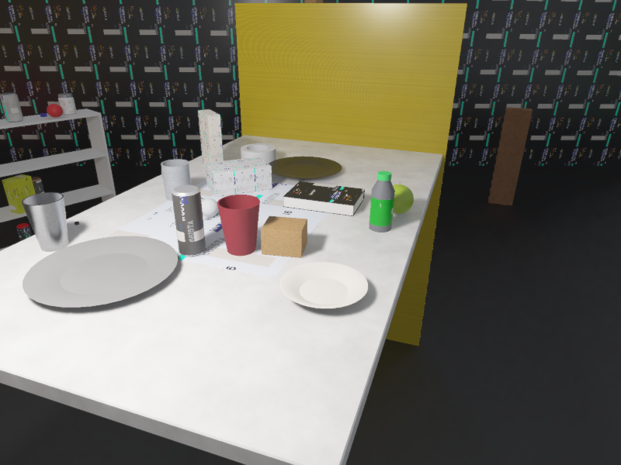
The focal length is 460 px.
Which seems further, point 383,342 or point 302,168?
point 302,168

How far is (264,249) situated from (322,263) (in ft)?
0.430

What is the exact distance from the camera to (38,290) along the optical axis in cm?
76.1

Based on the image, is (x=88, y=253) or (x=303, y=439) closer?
(x=303, y=439)

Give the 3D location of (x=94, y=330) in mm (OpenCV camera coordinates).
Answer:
(-326, 148, 687)

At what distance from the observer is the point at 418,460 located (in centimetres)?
145.4

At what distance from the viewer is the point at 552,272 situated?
8.372 ft

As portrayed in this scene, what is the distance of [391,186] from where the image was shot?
3.220 ft

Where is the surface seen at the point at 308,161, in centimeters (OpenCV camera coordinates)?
(-0.6, -23.0, 147.8)

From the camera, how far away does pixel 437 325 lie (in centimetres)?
210.0

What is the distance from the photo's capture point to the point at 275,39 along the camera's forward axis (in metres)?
1.639

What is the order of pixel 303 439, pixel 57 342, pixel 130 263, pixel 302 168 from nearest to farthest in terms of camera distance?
1. pixel 303 439
2. pixel 57 342
3. pixel 130 263
4. pixel 302 168

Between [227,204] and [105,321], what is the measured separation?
1.059 ft

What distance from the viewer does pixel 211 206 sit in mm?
1056

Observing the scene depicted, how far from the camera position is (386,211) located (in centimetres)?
99.2

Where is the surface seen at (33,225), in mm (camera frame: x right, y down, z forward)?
(-537, -13, 885)

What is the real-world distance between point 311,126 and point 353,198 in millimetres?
691

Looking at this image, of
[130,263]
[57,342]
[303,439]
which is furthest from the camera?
[130,263]

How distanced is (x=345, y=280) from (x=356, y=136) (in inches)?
38.75

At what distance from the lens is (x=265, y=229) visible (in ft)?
2.913

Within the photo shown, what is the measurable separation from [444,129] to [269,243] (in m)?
0.943

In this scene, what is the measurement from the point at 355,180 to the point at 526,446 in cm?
105.4

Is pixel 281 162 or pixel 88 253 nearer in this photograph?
pixel 88 253
